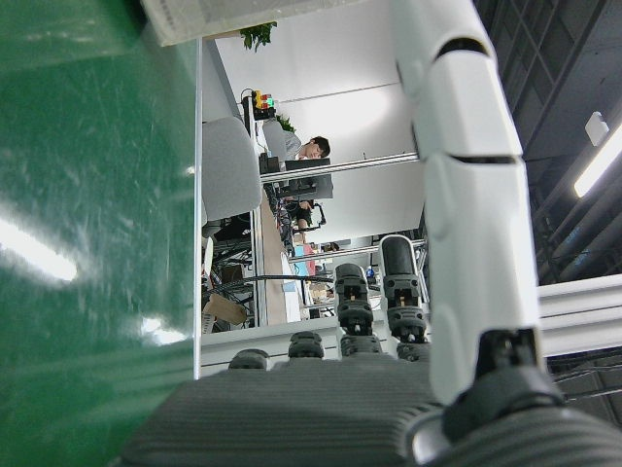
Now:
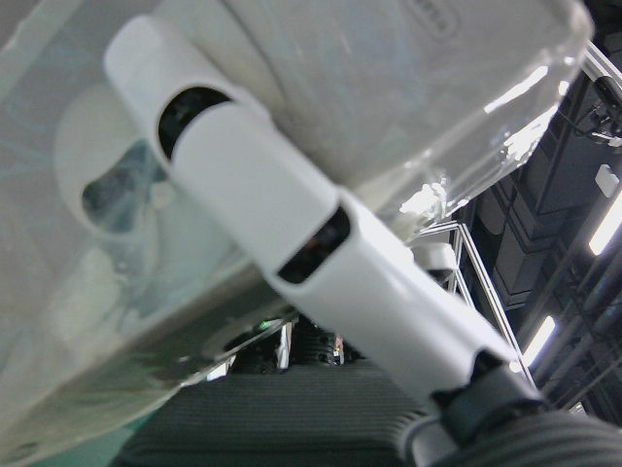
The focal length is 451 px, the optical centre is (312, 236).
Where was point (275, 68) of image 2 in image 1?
out of view
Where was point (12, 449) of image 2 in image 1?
out of view
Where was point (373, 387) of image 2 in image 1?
on the gripper
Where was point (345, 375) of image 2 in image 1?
on the gripper
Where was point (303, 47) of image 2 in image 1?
out of view
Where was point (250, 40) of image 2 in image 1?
out of view
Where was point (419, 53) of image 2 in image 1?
out of view
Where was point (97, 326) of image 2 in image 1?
out of view
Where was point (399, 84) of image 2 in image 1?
out of view
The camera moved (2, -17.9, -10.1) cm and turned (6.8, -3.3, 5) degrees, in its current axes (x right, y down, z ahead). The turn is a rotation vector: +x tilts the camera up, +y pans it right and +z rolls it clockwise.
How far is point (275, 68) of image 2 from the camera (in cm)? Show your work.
Same point in image 1: out of view, so can't triangulate
Depth ≈ 9.9 cm
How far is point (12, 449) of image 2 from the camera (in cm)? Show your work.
Same point in image 1: out of view, so can't triangulate
Depth ≈ 14.7 cm
